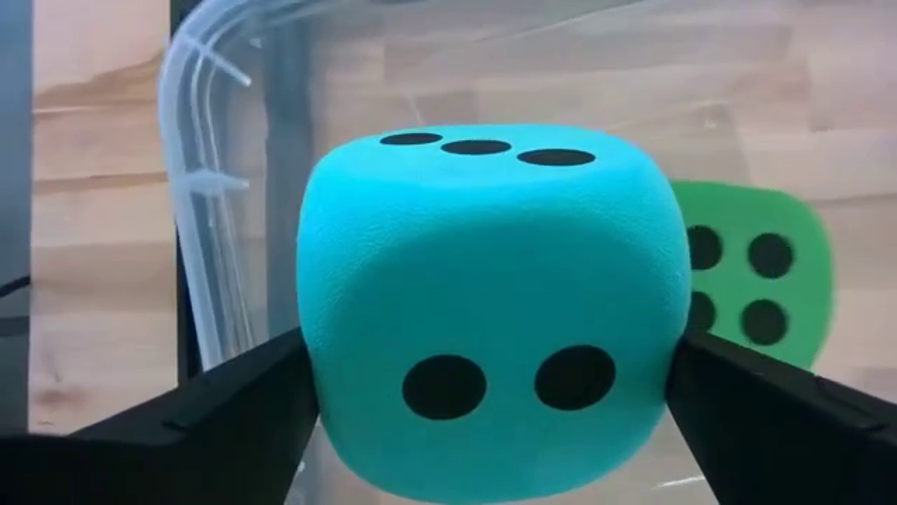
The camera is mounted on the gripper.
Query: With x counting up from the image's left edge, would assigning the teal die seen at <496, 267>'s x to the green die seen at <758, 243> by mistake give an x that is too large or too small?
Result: Too small
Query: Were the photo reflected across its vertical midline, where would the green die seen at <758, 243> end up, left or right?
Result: Left
